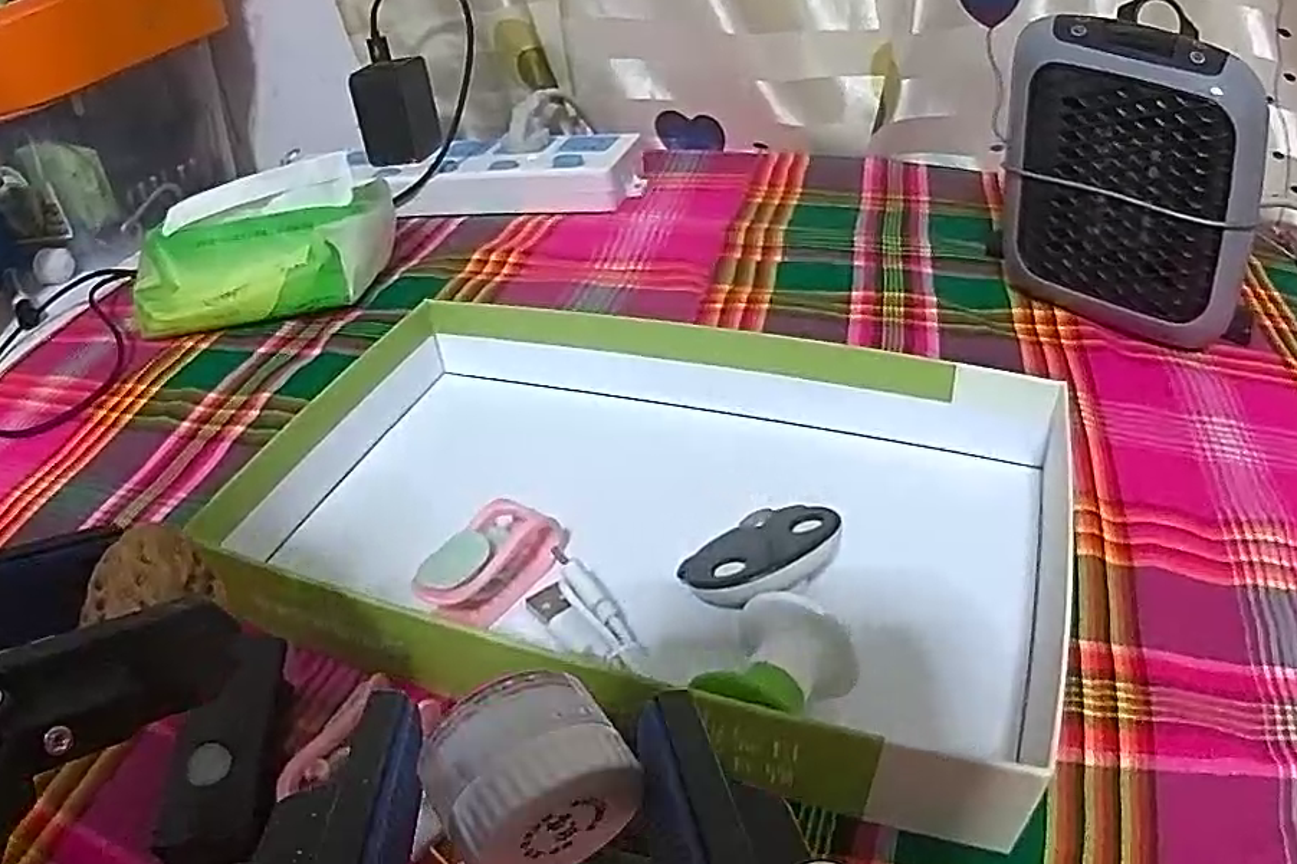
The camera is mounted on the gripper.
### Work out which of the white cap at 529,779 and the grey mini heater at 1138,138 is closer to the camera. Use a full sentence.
In the comparison between the white cap at 529,779 and the grey mini heater at 1138,138, the closer to the camera is the white cap.

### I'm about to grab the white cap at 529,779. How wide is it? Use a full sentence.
For the white cap at 529,779, the width is 2.6 cm.

